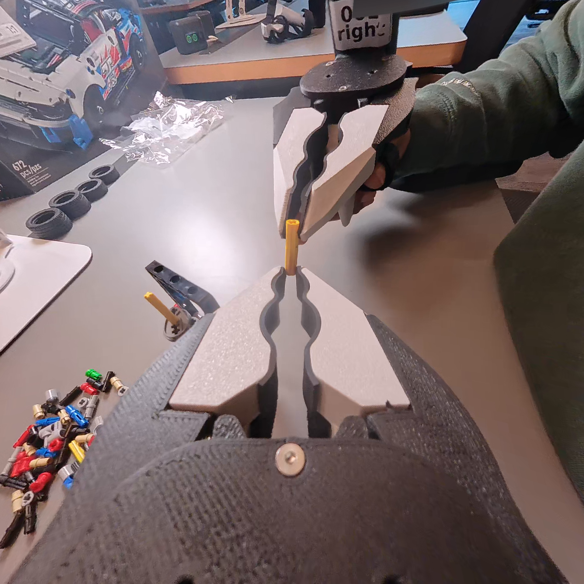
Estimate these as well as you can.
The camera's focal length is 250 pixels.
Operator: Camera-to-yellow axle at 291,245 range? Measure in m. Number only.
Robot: 0.130
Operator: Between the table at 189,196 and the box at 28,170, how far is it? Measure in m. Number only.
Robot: 0.291
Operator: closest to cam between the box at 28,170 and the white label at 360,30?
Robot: white label
